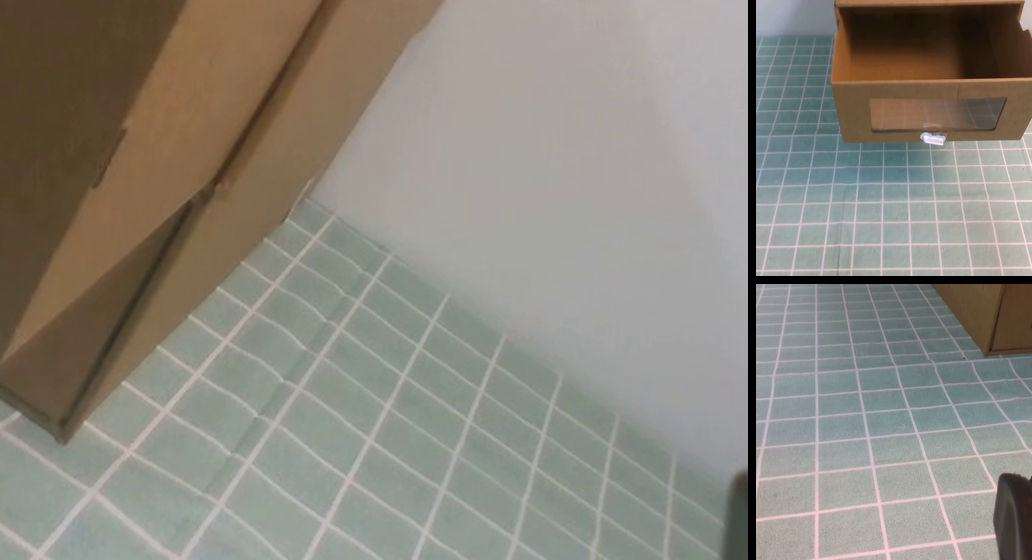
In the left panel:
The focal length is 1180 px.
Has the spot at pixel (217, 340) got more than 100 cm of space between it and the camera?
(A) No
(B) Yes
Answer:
A
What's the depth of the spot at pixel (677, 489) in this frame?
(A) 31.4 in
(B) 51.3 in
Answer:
A
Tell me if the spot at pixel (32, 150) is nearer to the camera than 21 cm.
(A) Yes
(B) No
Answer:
B
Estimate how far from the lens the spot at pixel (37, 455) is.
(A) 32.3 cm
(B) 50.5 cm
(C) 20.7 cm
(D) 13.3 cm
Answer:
B
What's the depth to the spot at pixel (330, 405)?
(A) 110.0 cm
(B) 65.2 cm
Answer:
B
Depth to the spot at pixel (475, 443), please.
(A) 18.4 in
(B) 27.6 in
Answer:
B
